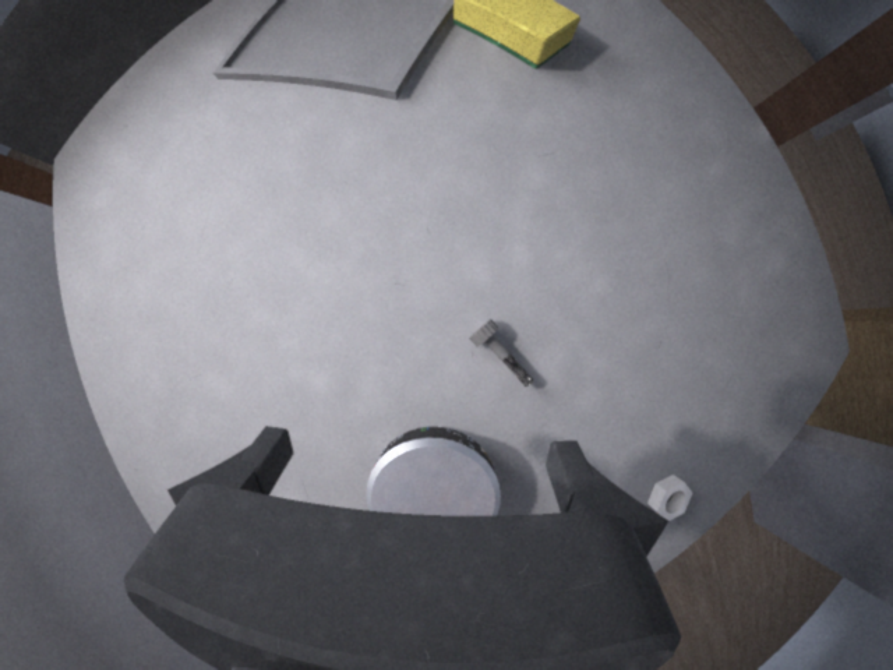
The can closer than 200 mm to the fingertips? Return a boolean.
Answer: true
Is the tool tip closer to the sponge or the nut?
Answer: nut
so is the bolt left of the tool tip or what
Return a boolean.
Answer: false
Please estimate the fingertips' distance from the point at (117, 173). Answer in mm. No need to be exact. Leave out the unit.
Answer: 429
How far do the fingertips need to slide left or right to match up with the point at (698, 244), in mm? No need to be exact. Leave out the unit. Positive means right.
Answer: 218
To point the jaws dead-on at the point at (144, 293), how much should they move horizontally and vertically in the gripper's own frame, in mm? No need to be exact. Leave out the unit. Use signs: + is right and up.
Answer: -266, 34
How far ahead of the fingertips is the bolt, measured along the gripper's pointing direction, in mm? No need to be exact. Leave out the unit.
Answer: 109
